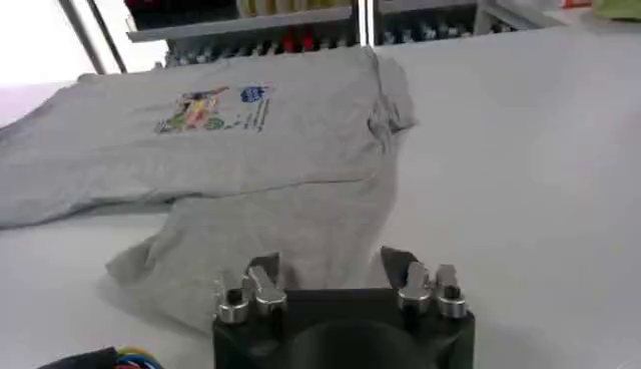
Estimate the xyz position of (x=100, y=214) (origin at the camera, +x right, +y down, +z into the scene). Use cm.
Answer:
(-21.3, 2.2, 31.2)

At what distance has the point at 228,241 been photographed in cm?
26.3

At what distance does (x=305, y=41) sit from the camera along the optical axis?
4.386 feet

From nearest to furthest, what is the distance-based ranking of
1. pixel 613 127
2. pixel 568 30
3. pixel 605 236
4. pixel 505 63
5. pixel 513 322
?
1. pixel 513 322
2. pixel 605 236
3. pixel 613 127
4. pixel 505 63
5. pixel 568 30

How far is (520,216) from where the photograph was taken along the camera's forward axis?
0.250 meters

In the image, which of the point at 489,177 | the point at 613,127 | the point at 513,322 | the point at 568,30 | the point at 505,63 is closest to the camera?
the point at 513,322

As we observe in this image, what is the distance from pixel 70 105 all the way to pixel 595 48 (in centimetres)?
82.4

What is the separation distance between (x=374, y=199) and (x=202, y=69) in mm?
477

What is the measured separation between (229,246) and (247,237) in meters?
0.015

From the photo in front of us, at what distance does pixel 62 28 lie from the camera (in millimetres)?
1926

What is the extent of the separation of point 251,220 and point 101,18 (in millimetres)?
1371

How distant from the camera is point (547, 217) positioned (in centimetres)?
24.7

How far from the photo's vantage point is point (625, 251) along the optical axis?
218 millimetres

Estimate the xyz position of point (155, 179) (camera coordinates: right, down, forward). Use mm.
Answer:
(-172, -11, 337)

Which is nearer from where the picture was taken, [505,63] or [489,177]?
[489,177]

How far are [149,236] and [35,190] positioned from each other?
174 millimetres

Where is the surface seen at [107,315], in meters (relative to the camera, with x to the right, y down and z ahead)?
(-0.147, 0.084, 0.223)

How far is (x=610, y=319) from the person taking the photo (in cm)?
18.5

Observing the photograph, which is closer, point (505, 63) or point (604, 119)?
point (604, 119)

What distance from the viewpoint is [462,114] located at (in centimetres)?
37.7

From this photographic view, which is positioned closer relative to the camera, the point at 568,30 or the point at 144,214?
the point at 144,214

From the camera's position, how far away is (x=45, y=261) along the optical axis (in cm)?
27.0

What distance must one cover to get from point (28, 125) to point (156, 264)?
43.2 centimetres
